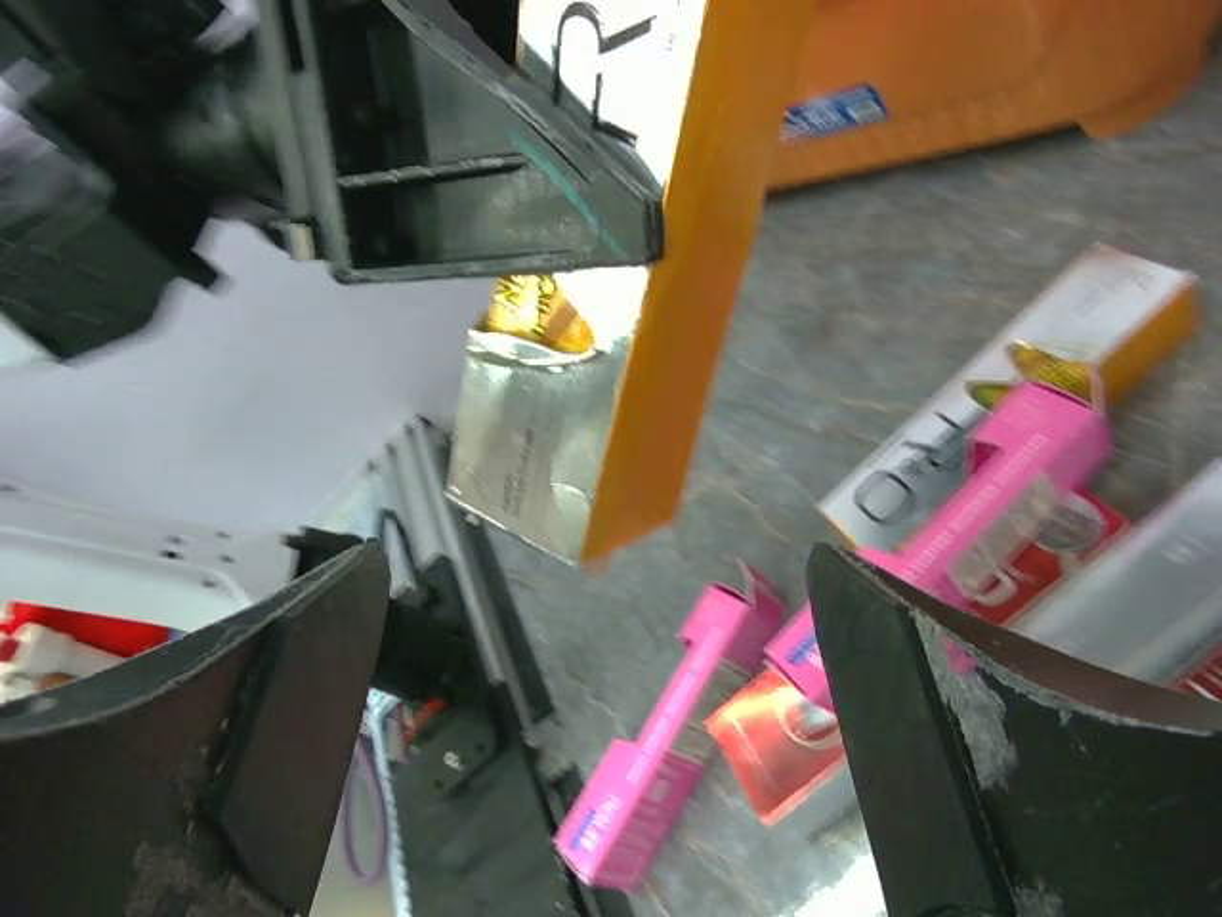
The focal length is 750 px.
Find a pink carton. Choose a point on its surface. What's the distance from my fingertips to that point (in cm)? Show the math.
Where the fingertips would meet: at (598, 564), depth ≈ 14.9 cm
Pink carton: at (613, 831), depth ≈ 36.7 cm
Ahead = object depth - fingertip depth = 36.7 - 14.9 = 21.8 cm
Right of the fingertips ≈ 0.5 cm
Down from the fingertips ≈ 16.3 cm
Total distance = √(ahead² + right² + down²) = √(21.8² + 0.5² + 16.3²) = 27.2 cm
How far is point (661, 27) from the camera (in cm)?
13.9
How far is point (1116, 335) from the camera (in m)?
0.327
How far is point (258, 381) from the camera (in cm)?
71.8
